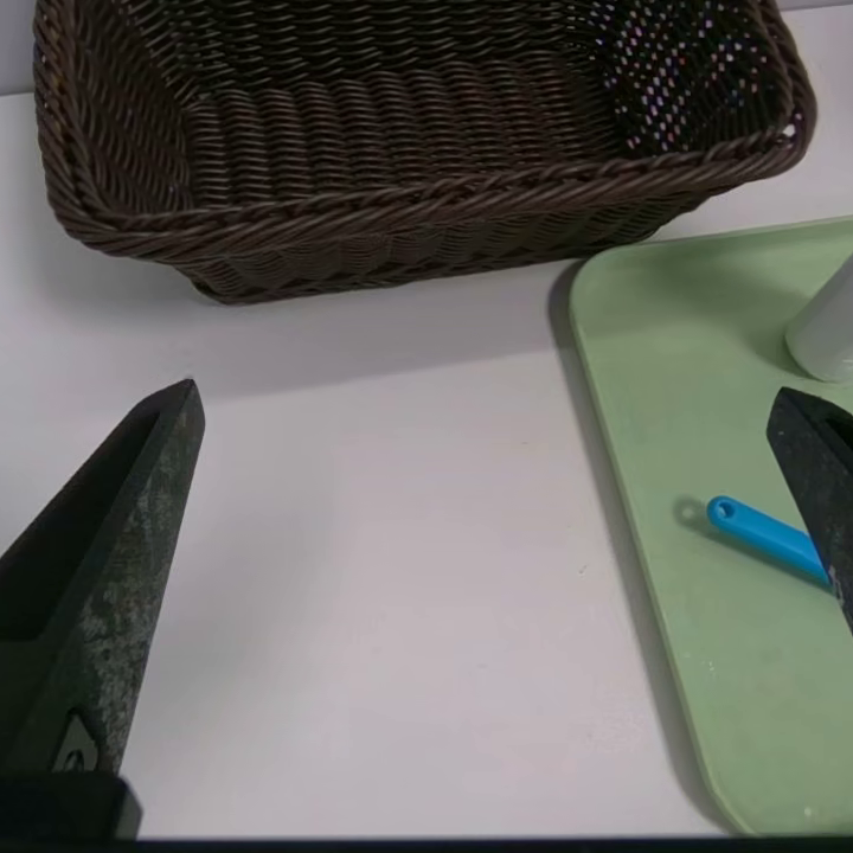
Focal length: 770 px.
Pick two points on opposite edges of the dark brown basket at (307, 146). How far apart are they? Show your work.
Physical size ≈ 28.9 cm
Edge pixels: (42, 151), (803, 151)
Apparent size = 803 - 42 = 761 px
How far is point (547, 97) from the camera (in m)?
0.419
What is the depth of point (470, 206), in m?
0.277
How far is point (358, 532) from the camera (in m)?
0.329
